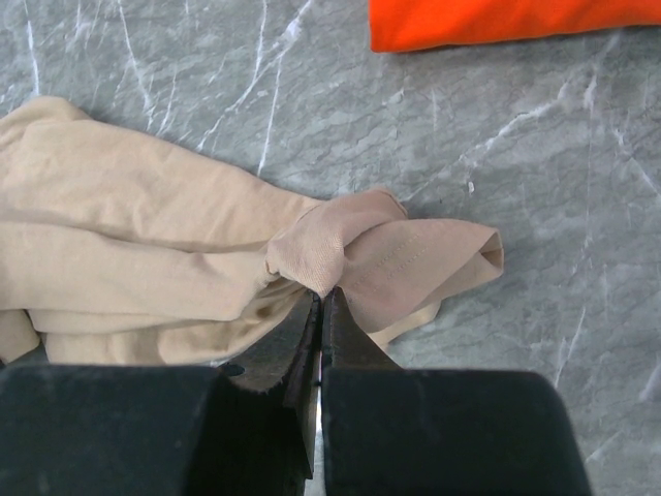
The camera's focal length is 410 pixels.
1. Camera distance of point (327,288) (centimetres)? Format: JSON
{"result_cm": 14.2}
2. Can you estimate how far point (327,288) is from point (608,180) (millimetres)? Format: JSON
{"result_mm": 204}
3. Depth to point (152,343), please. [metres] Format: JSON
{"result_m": 0.305}
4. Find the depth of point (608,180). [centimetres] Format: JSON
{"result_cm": 24.4}
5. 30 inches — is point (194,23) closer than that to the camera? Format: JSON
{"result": true}
